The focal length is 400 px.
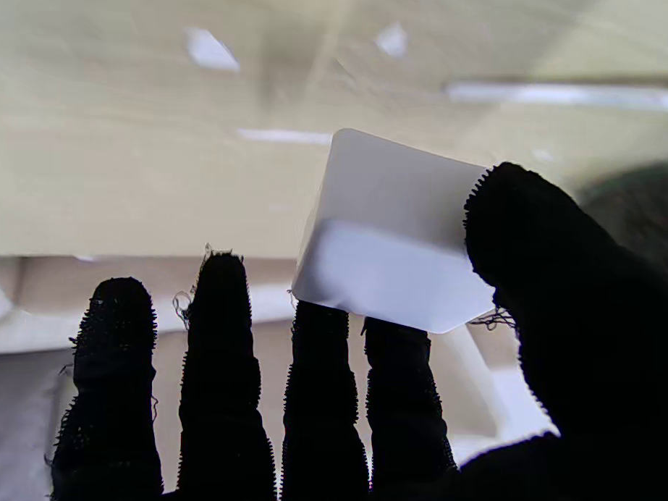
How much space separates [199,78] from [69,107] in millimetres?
78

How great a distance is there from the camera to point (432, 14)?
159 millimetres

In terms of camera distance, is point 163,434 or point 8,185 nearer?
point 8,185

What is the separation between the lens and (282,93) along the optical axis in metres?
0.203

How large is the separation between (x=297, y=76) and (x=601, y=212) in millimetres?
291

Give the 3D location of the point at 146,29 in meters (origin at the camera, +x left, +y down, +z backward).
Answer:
(0.076, -0.090, -0.155)

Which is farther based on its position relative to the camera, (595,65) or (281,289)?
(281,289)

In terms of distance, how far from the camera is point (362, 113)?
8.91 inches

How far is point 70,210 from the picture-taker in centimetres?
34.8

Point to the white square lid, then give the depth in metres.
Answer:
(387, 240), 0.096 metres

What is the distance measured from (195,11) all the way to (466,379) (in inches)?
24.16

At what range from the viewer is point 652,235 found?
0.313 metres

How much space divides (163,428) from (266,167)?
1.329 ft

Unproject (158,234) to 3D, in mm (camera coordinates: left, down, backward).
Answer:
(201, -18, -439)

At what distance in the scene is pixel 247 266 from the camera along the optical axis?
59.5 centimetres

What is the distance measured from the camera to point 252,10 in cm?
15.1

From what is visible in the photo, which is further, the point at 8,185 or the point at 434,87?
the point at 8,185

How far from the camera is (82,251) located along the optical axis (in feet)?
1.657
